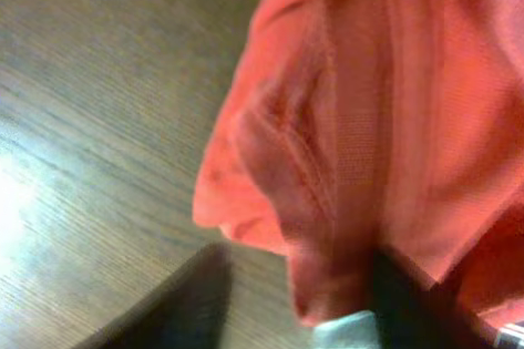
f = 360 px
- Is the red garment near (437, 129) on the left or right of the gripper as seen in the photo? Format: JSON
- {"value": "right"}
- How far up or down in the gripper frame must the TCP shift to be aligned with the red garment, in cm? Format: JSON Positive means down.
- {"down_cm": -4.1}
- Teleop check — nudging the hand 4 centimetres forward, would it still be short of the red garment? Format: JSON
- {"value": false}
